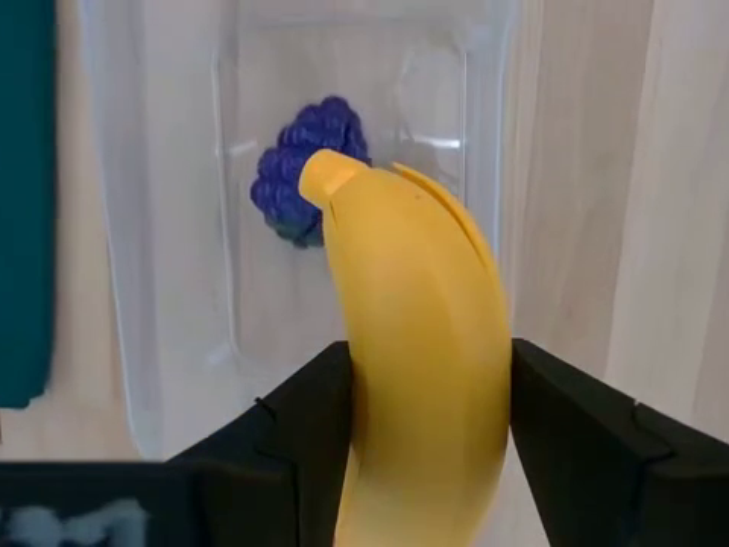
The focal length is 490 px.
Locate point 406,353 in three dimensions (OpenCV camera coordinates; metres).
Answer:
(0.007, 0.014, 0.087)

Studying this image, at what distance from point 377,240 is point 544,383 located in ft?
0.125

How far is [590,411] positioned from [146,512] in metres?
0.059

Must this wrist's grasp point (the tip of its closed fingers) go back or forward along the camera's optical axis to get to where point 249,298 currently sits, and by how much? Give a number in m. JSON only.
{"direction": "forward", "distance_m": 0.147}

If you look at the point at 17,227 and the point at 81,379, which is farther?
the point at 81,379

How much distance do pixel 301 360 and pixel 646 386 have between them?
17.7cm

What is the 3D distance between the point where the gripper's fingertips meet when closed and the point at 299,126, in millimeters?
127

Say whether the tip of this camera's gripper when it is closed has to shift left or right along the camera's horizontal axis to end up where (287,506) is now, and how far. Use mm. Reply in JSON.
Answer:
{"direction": "left", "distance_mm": 23}

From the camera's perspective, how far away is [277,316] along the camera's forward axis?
256 mm

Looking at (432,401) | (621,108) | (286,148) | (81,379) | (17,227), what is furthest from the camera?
(81,379)

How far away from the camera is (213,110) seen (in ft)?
0.787

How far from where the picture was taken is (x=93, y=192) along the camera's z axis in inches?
9.98

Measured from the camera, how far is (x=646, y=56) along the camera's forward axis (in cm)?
21.6

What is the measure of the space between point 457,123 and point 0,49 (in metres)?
0.218

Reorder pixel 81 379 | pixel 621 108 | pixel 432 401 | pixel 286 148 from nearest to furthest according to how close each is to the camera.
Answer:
pixel 432 401, pixel 286 148, pixel 621 108, pixel 81 379

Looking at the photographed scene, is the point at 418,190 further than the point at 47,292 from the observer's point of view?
No

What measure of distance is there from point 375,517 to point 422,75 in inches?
7.63

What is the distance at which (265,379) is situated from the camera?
26.3 cm

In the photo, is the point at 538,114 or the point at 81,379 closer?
the point at 538,114

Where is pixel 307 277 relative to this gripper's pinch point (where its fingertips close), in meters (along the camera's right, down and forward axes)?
(-0.043, -0.017, 0.142)

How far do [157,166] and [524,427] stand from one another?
221 mm

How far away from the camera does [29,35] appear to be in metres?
0.234

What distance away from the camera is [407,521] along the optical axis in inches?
3.63

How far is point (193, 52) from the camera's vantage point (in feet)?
0.773

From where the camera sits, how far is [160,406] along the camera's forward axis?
0.894 ft

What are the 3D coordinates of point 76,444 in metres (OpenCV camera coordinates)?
(-0.163, 0.097, 0.283)

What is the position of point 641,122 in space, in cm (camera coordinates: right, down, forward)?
(12.7, -6.9, 22.1)
